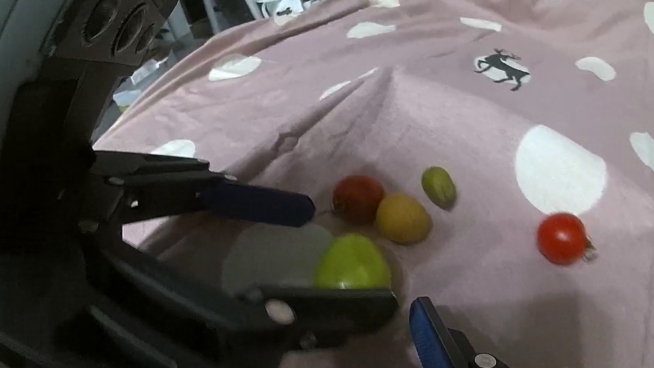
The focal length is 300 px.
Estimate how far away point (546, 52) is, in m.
0.300
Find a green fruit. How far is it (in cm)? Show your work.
Location: (351, 264)
Endpoints: (320, 261), (385, 261)
Size in the image = 385 - 320 = 65 px
Real size ~ 2.8 cm
Depth = focal length * real size / size in the image = 300 * 2.8 / 65 = 12.9 cm
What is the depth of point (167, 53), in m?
0.803
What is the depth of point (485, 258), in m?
0.150
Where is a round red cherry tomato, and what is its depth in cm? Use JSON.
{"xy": [561, 240], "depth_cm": 12.9}
